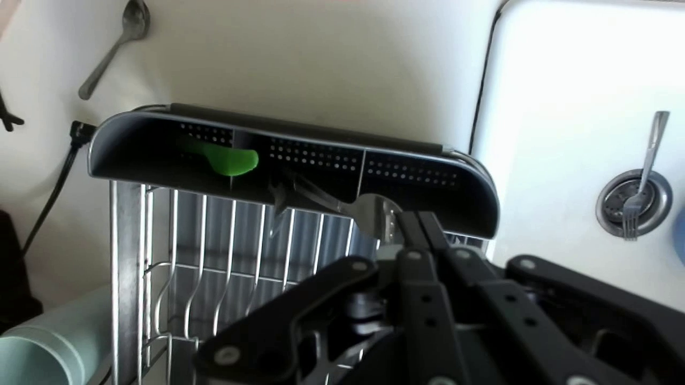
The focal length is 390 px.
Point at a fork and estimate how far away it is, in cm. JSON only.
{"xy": [633, 203], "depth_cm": 62.2}
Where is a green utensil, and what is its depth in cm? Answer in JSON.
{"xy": [234, 162], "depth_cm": 28.2}
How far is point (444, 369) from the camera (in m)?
0.07
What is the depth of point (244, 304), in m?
0.43
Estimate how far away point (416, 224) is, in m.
0.15
